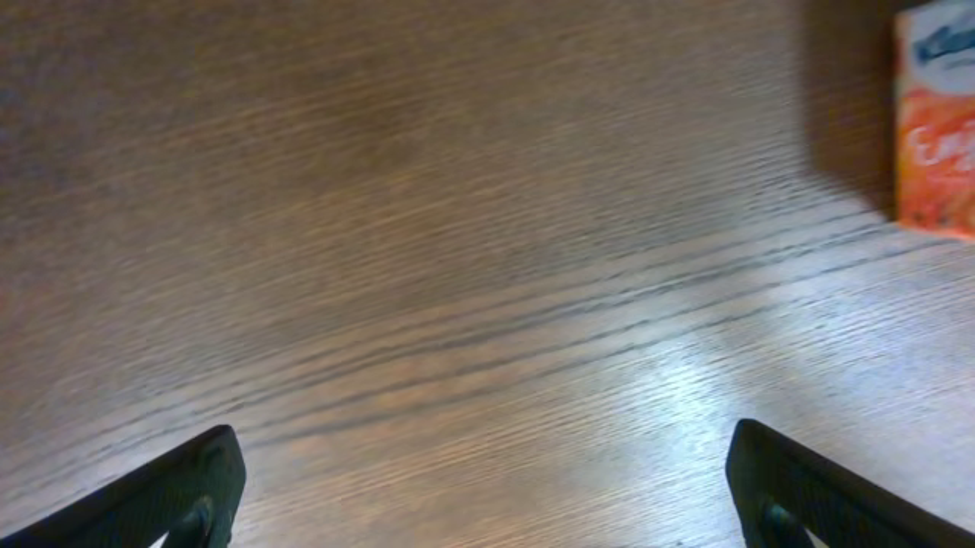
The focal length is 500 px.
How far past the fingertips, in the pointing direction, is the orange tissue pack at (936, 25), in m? 0.102 m or so.
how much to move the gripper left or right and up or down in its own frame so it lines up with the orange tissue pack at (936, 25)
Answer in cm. Go 14.1 cm to the right and 7.5 cm up.
